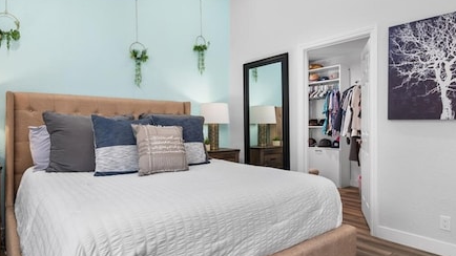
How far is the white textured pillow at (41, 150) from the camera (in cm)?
257.4
